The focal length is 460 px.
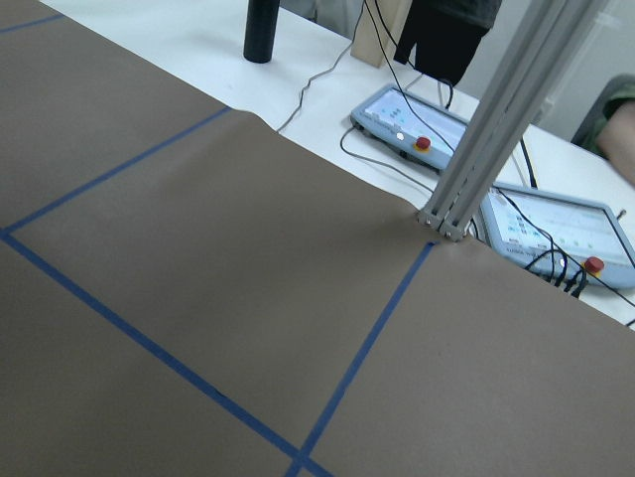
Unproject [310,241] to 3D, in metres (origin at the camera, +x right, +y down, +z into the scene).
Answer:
(-0.011, 0.007, 0.595)

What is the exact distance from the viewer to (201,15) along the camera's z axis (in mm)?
1230

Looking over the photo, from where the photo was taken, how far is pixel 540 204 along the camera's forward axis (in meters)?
0.91

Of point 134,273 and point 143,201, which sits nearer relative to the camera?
point 134,273

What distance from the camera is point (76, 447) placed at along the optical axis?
1.233 feet

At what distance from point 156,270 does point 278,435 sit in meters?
0.23

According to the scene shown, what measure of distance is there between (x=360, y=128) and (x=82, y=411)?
0.79 m

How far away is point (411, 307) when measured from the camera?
55.7 centimetres

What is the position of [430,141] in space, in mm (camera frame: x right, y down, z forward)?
(228, -195, 941)

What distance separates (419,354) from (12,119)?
2.049 feet

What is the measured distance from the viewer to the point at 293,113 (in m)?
0.99

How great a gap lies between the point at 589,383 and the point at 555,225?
407mm

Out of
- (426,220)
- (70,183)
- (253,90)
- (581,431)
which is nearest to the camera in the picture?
(581,431)

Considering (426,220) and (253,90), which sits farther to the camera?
(253,90)

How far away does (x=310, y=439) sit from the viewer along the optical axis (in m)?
0.42

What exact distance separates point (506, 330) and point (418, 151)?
0.48 m

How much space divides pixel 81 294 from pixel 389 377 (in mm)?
331

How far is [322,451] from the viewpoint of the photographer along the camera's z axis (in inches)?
16.40

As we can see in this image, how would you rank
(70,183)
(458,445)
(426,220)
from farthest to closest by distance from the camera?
(426,220)
(70,183)
(458,445)

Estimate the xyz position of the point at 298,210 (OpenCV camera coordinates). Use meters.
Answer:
(-0.028, -0.037, 0.632)

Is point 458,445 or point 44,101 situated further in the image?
point 44,101

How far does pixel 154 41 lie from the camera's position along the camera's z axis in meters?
1.08

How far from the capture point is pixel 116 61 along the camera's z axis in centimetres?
79.5
